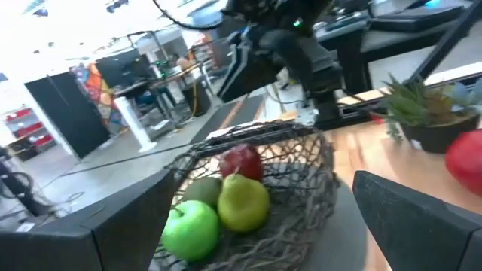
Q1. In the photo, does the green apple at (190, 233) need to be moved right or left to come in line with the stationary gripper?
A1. Right.

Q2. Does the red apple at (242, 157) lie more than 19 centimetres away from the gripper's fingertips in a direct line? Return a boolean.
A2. True

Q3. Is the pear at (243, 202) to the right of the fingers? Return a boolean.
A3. False

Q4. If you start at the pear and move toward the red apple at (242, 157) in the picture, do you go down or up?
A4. Up.

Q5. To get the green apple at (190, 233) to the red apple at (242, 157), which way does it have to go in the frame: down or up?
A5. Up.

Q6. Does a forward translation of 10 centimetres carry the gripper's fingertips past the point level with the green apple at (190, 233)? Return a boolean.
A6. False

